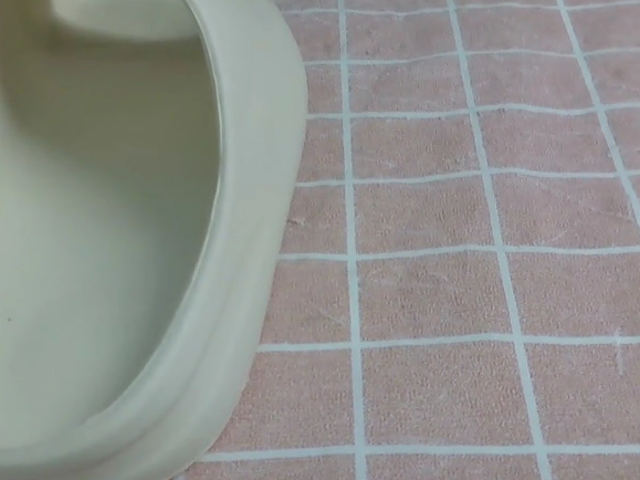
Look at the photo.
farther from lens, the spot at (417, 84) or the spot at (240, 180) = the spot at (417, 84)
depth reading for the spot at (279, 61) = 360mm
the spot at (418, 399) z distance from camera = 283mm
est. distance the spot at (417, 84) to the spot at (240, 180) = 134mm
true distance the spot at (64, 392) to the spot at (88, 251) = 56mm
